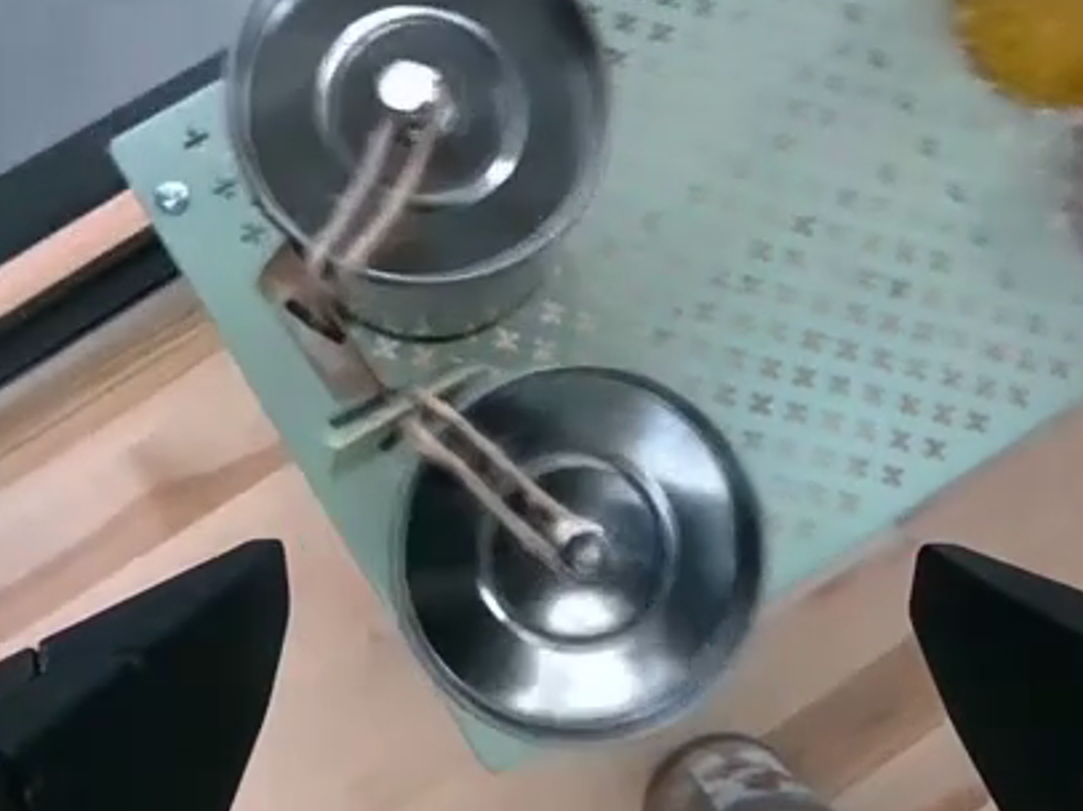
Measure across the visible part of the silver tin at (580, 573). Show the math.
True size ≈ 7.1 cm
Endpoints: (580, 369), (580, 737)
Size in pixels = 737 − 369 = 368 px
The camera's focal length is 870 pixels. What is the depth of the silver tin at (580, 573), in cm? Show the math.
Depth = focal length × true size ÷ size in pixels = 870 × 7.1 ÷ 368 = 16.8 cm
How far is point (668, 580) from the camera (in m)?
0.171
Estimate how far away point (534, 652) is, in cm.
16.6
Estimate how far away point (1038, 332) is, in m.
0.268
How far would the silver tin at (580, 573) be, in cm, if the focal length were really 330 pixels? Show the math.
Depth = focal length × true size ÷ size in pixels = 330 × 7.1 ÷ 368 = 6.4 cm
